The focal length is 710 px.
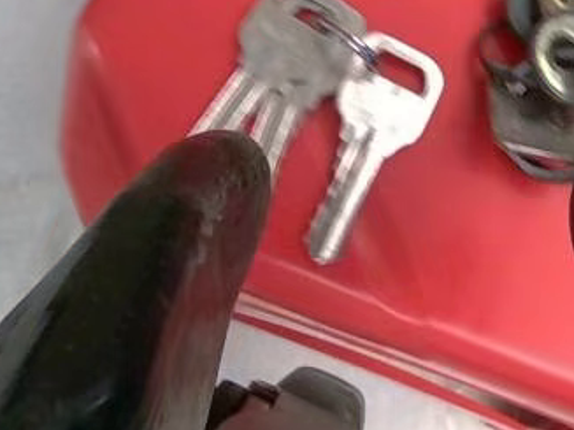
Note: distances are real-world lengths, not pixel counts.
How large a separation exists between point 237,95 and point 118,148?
0.090 feet

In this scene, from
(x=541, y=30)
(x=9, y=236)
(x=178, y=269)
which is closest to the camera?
(x=178, y=269)

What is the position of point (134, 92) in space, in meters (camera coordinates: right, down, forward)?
(-0.031, -0.026, 0.147)

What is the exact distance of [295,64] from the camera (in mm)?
146

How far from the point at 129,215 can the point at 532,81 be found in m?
0.10

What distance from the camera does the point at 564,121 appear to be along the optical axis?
0.14 m

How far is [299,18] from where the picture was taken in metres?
0.15

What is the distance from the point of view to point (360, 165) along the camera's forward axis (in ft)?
0.47

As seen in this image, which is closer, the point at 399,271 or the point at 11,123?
the point at 399,271

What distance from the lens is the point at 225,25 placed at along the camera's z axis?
0.482ft

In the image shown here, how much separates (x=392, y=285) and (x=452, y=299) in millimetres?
12

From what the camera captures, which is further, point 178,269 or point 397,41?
point 397,41

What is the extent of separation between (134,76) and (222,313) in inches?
3.05

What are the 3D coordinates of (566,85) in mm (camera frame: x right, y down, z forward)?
(57, -27, 138)

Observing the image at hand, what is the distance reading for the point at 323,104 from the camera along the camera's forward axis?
14.7 centimetres

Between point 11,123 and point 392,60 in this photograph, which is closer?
point 392,60

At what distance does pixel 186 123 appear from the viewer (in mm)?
147

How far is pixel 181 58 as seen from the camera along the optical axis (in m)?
0.15

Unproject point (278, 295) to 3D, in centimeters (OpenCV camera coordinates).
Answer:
(-0.1, 1.5, 14.3)

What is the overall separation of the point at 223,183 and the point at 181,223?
13 mm

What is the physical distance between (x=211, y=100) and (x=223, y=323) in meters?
0.07

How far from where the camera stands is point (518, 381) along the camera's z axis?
0.14 m

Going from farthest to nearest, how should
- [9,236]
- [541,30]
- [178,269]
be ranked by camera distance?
1. [9,236]
2. [541,30]
3. [178,269]
